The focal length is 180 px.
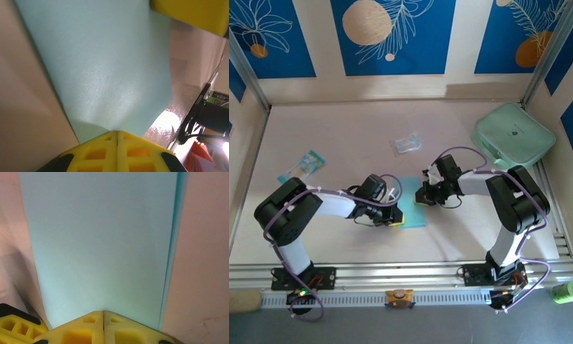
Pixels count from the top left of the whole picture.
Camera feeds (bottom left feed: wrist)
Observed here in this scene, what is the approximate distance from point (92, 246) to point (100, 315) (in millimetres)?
32

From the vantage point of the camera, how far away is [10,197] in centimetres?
13.3

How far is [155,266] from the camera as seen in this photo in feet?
0.21

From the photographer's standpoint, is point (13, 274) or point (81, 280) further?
point (13, 274)

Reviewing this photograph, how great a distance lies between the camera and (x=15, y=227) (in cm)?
14.4

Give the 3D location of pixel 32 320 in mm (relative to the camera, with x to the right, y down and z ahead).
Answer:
(-72, 55, 156)

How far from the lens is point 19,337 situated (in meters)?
0.14

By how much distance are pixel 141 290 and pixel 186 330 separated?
0.02 m

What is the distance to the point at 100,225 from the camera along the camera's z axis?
0.08 metres

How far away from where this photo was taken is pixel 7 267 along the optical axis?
0.631 ft

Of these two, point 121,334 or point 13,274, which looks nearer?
point 121,334

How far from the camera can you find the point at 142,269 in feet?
0.23

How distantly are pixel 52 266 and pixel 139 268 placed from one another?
2.69 inches

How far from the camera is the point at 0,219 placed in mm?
163

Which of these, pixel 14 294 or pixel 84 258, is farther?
pixel 14 294

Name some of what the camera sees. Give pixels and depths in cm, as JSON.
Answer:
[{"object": "sheet", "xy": [98, 227], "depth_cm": 7.7}]

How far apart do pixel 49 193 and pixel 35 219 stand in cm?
2.8

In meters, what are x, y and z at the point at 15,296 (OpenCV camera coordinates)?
(-0.116, 0.045, 0.203)
